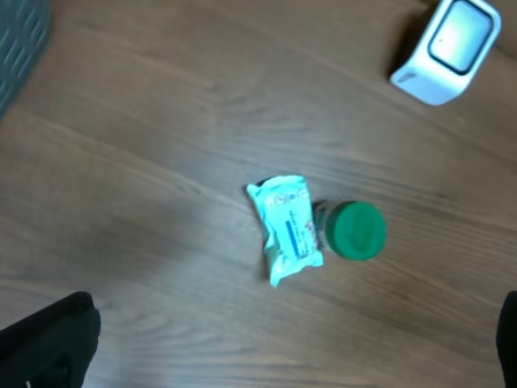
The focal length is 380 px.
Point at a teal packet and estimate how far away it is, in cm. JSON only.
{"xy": [282, 201], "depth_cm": 45.6}
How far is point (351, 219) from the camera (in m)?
0.41
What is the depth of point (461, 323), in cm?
54.4
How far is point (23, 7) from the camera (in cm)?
31.1
